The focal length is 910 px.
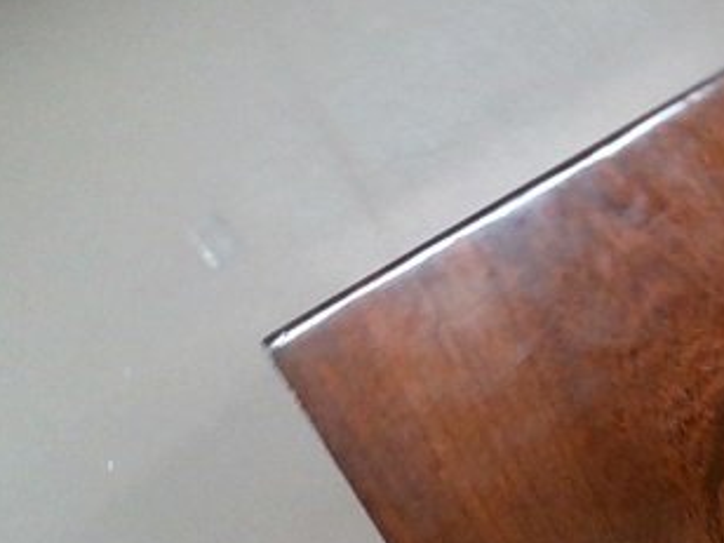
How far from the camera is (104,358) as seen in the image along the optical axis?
0.622m

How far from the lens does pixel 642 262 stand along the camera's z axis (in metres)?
0.351

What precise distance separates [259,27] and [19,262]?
0.701 ft

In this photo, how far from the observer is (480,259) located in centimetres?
36.3

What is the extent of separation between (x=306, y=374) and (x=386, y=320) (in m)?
0.040

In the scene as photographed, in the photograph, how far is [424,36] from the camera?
57.2 centimetres

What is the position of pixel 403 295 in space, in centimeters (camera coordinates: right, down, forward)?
(1.7, 1.0, 37.0)

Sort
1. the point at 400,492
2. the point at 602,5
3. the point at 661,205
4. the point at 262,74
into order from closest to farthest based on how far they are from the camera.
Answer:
the point at 661,205, the point at 400,492, the point at 602,5, the point at 262,74

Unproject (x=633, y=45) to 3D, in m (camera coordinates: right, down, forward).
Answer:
(0.164, -0.137, 0.549)

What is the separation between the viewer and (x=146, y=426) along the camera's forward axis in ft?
2.033

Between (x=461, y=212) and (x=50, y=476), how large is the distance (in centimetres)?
32.3

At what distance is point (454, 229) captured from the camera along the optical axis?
368 millimetres

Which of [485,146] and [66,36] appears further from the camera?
[66,36]

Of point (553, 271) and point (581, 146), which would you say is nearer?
point (553, 271)

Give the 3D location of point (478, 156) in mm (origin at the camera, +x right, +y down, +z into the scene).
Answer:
(73, -71, 570)

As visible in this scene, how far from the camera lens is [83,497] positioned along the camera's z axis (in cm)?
63.1

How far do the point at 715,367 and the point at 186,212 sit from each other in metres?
0.365

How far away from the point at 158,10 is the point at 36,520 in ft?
1.114

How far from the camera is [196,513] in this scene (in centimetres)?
61.8

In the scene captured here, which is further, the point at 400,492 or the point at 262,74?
the point at 262,74

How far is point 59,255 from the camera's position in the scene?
0.622 metres

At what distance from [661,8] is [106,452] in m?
0.451

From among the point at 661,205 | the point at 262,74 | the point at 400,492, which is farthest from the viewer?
the point at 262,74
